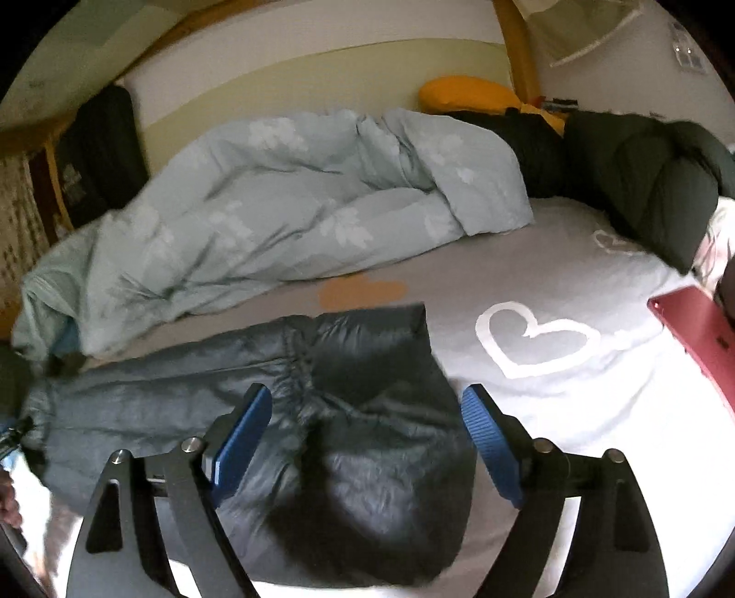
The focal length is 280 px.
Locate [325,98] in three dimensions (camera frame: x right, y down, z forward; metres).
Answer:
(-0.138, -0.706, 0.747)

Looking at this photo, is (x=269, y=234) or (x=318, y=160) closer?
(x=269, y=234)

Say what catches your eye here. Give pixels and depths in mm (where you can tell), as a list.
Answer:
- bed (574, 405): 182 mm
- dark puffer jacket (359, 414)

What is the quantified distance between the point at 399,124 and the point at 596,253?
0.49 meters

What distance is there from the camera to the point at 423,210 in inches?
17.66

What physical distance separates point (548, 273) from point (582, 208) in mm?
396

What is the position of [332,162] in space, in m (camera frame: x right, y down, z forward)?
(-0.076, -0.322, 0.558)

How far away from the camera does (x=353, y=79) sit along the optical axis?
71.9 cm

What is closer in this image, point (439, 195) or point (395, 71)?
point (439, 195)

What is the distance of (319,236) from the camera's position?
41.7cm

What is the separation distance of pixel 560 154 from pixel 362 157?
520mm

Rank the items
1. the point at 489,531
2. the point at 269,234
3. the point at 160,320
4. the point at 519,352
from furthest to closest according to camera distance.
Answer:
the point at 160,320
the point at 269,234
the point at 519,352
the point at 489,531

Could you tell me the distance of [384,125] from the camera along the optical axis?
53.7 centimetres

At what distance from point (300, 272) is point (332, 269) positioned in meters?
0.05

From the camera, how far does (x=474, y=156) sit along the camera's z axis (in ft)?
1.55

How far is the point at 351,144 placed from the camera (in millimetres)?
550

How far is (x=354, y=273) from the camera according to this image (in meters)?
0.46

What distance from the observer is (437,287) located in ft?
1.24
